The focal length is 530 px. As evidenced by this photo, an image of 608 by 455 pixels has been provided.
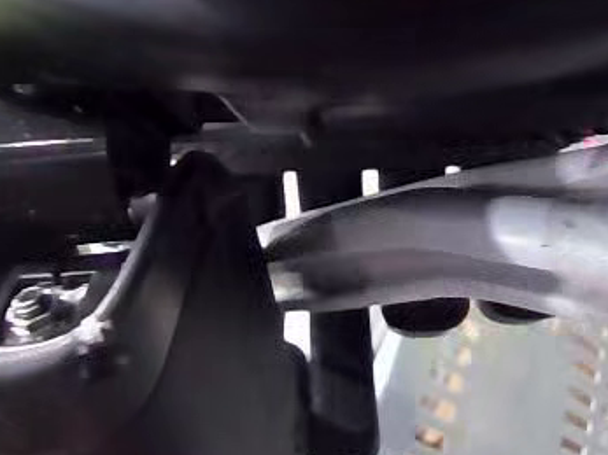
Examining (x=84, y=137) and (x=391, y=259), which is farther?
(x=391, y=259)

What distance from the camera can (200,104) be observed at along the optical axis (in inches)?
2.42

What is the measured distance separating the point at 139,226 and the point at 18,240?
0.045 feet

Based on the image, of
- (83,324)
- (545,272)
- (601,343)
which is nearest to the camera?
(83,324)

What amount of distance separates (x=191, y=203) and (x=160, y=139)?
10mm

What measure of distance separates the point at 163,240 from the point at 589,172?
0.184ft

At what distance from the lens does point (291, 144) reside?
0.071m

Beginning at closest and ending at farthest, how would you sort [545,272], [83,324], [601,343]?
[83,324] < [545,272] < [601,343]

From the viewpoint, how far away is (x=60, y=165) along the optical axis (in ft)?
0.182

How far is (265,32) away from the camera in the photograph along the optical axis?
4.9cm

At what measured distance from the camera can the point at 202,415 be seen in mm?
61

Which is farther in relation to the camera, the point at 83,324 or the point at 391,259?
the point at 391,259

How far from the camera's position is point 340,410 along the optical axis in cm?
11.5

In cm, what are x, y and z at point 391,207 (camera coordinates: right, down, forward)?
(1.4, -0.3, 8.4)

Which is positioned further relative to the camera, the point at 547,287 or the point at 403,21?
the point at 547,287

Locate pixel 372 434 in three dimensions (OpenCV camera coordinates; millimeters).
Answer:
(15, 46, 117)

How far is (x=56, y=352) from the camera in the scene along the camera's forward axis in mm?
47

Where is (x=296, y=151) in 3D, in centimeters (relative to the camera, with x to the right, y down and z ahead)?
(-0.1, -1.0, 7.3)

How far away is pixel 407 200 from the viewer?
3.26 inches

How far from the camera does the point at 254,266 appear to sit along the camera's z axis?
74 millimetres
